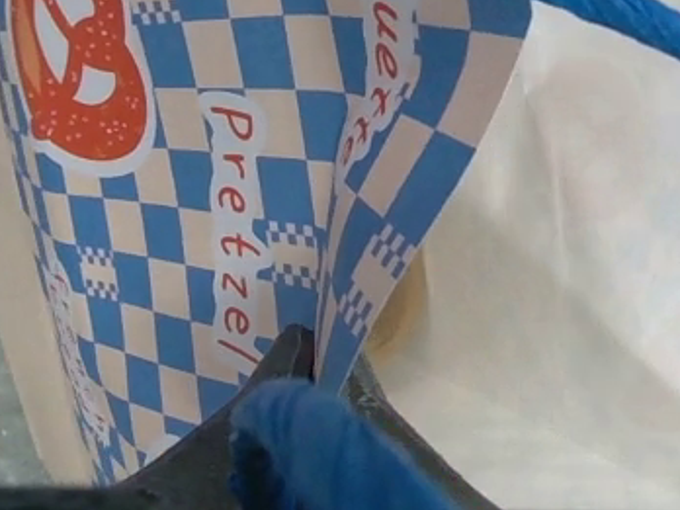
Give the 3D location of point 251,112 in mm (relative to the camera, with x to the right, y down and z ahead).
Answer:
(-12, -19, 114)

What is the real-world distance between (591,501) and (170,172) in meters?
0.136

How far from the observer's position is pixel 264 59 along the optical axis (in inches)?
4.35

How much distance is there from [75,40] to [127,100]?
0.57 inches

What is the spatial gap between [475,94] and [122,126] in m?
0.066

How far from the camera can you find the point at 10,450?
0.360 metres

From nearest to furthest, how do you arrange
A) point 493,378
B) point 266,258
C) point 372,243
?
1. point 372,243
2. point 266,258
3. point 493,378

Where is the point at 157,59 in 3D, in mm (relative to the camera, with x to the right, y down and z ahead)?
(-26, -28, 123)

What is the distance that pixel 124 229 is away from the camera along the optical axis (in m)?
0.135

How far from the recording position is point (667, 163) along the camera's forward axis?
0.198 metres

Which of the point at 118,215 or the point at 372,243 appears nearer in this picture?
the point at 372,243

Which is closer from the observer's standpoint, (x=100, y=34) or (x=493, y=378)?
(x=100, y=34)

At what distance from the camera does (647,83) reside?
19.3 centimetres

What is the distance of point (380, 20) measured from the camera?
9.4cm

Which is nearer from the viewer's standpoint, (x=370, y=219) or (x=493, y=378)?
(x=370, y=219)

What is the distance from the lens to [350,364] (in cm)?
11.5

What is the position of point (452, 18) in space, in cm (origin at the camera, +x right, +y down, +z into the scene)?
(1.1, -2.4, 8.5)

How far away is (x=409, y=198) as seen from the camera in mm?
86

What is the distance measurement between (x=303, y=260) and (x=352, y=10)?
0.033 m

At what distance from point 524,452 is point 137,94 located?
131 millimetres

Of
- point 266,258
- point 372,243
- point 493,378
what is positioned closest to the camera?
point 372,243

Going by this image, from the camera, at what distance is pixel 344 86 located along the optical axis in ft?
0.336
